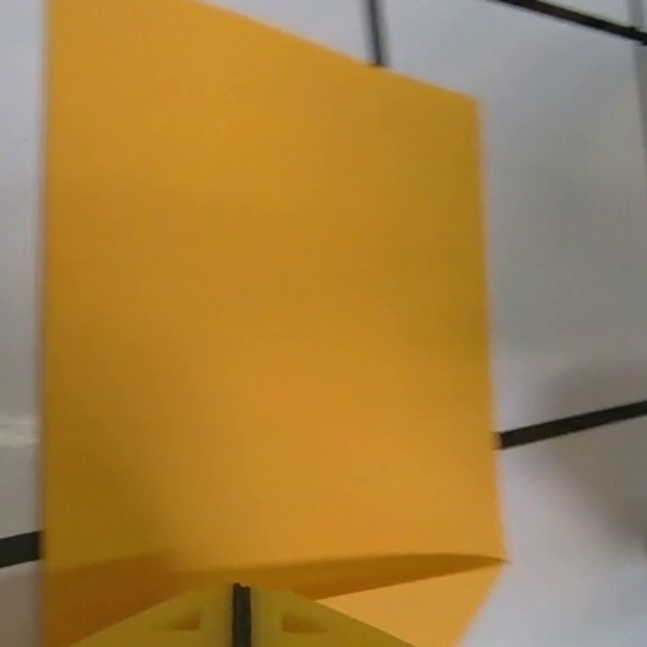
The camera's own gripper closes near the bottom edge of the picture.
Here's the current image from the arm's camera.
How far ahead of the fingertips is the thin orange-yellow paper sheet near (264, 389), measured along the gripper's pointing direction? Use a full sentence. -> Along the tool axis, the thin orange-yellow paper sheet near (264, 389) sits beyond the tool tip by 3.7cm.
